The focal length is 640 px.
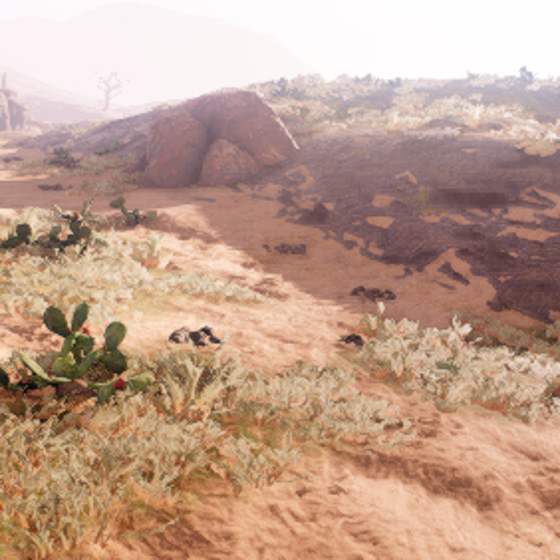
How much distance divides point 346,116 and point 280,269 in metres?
12.4

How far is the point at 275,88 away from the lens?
2651 centimetres

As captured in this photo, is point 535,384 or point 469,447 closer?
point 469,447

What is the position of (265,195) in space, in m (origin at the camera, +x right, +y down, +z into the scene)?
(-0.21, -1.84, 14.68)

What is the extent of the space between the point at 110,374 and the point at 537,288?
20.2ft

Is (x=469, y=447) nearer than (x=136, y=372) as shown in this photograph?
Yes

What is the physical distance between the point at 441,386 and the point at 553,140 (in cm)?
1026

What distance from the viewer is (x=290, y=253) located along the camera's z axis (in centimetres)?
1100

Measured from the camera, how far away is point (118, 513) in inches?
110

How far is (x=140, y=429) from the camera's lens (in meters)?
3.62

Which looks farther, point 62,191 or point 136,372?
point 62,191

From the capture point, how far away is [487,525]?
3.12 metres

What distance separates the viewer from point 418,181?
13.5m

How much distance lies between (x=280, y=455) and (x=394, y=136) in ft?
46.7

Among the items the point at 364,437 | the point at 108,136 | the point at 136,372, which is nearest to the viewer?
the point at 364,437

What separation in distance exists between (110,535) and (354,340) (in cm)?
423

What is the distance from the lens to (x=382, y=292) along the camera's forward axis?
8.86 meters

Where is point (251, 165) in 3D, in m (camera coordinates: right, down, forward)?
(-0.57, -2.78, 16.43)

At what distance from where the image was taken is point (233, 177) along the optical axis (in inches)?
633

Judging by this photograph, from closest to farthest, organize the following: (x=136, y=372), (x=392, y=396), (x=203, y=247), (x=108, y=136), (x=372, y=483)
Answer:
(x=372, y=483)
(x=136, y=372)
(x=392, y=396)
(x=203, y=247)
(x=108, y=136)

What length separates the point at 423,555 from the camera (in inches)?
108

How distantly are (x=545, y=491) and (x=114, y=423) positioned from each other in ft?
8.07

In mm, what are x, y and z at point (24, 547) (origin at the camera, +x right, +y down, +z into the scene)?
(-879, 962, 2470)
